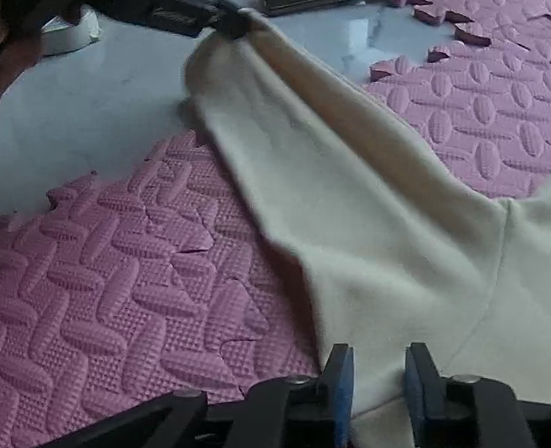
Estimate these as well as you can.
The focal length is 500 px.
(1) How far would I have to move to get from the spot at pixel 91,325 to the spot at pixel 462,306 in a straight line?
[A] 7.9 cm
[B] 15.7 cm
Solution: [B] 15.7 cm
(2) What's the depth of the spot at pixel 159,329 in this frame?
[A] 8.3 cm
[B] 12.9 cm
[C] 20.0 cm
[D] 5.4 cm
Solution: [C] 20.0 cm
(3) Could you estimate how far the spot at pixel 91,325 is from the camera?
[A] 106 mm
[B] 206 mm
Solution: [B] 206 mm
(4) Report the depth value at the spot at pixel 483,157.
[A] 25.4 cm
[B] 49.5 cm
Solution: [A] 25.4 cm
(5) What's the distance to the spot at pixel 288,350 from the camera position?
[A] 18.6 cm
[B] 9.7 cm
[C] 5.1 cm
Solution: [A] 18.6 cm
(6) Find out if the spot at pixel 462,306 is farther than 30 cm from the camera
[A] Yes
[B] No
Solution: [B] No
